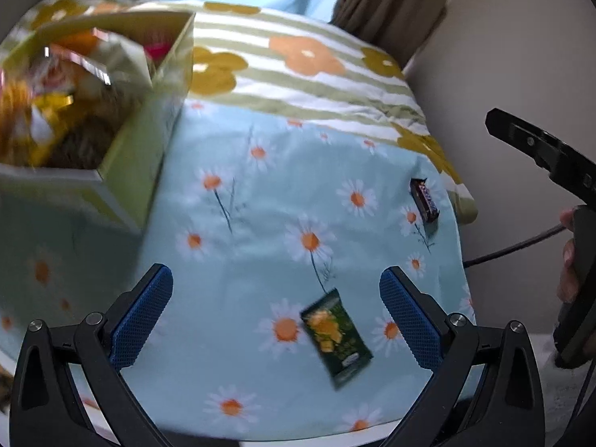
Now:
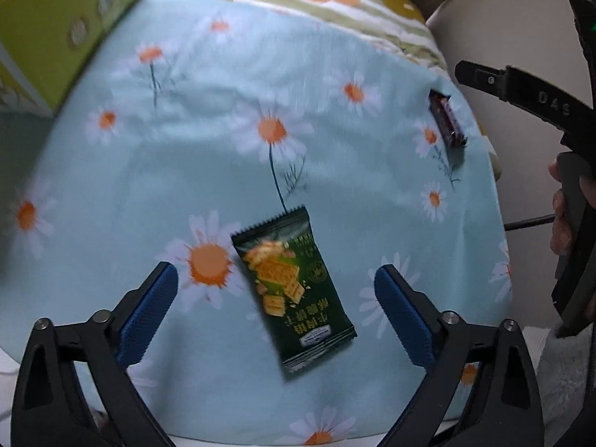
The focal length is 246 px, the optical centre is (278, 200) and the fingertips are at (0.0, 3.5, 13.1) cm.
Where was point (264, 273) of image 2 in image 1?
[319, 329]
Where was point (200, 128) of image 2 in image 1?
[265, 246]
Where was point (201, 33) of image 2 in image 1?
[245, 159]
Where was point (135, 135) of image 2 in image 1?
[221, 254]
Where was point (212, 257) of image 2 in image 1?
[287, 325]
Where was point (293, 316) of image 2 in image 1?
[337, 350]
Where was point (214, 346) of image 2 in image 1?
[293, 376]
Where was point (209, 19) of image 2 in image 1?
[245, 142]
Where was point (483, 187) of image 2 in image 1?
[451, 247]
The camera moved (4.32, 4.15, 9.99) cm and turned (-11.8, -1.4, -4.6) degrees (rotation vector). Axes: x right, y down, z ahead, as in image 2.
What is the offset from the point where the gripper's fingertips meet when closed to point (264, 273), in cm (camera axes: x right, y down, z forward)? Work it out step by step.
In image 1: (319, 329)
Lens distortion: too large to triangulate
Depth ≈ 13.2 cm
Right of the camera = (x - centre x) * depth / focal length = (264 - 278) * 13.2 / 246 = -0.8 cm
Down from the camera = (y - centre y) * depth / focal length = (273 - 200) * 13.2 / 246 = 3.9 cm
From the fingertips = (right, down, depth) - fingertips = (-0.8, 3.9, 13.2) - (0.0, 3.5, 13.1) = (-0.8, 0.4, 0.1) cm
Would the fingertips close on that exact spot? yes
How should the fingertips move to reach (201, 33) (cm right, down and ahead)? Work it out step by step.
In image 1: (245, 159)
Lens distortion: too large to triangulate
Depth ≈ 18.3 cm
Right of the camera ≈ -7.2 cm
Down from the camera ≈ -15.6 cm
From the fingertips = (right, down, depth) - fingertips = (-7.2, -15.6, 18.3) - (0.0, 3.5, 13.1) = (-7.2, -19.1, 5.2) cm
Would the fingertips close on that exact spot? no
